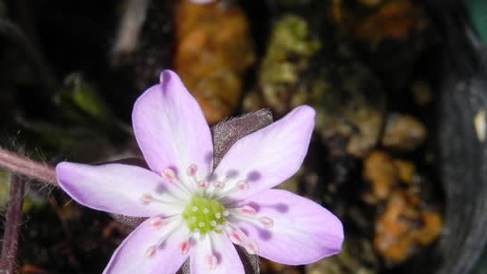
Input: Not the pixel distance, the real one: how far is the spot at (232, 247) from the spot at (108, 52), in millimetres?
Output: That's roughly 45 millimetres.
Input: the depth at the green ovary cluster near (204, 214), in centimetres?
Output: Looks like 8.2 centimetres.
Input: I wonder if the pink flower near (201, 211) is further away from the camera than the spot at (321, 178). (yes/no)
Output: No
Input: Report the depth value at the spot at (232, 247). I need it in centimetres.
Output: About 8.0 centimetres from the camera.
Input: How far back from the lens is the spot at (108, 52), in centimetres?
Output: Its depth is about 11.6 centimetres.
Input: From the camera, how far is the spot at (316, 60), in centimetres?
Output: The spot at (316, 60) sits about 10.6 centimetres away.
